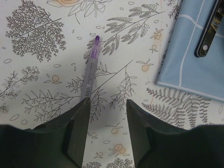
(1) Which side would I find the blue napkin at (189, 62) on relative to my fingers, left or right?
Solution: Right for the blue napkin at (189, 62).
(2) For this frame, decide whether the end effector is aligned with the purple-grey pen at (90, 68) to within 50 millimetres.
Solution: yes
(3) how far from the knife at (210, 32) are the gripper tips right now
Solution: My estimate: 149 millimetres.
